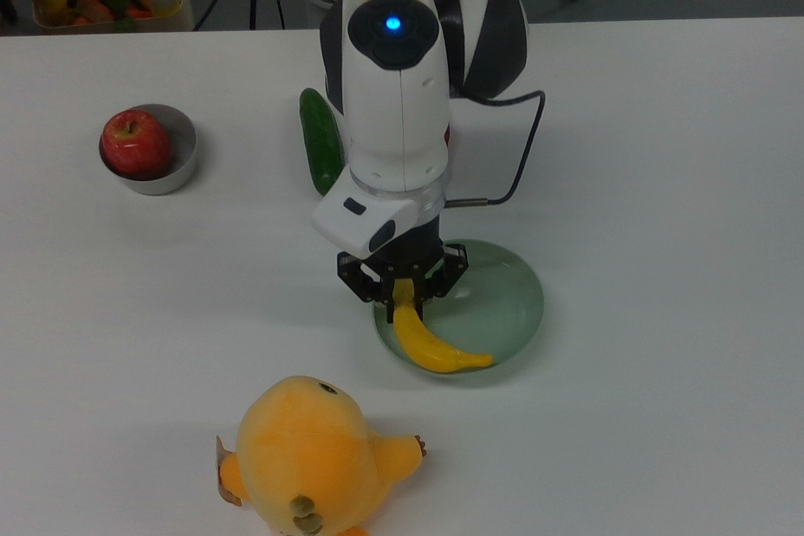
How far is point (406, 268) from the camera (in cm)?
78.4
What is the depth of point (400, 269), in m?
0.78
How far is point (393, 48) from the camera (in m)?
0.57
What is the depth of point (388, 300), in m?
0.82
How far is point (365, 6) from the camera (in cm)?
58.8
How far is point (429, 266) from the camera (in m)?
0.78
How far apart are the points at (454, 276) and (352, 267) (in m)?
0.11
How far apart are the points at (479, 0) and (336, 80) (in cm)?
13.9
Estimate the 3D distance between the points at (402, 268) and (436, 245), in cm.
4.4
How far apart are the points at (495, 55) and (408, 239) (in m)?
0.18
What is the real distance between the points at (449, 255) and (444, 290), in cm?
4.8
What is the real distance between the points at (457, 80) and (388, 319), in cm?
28.1
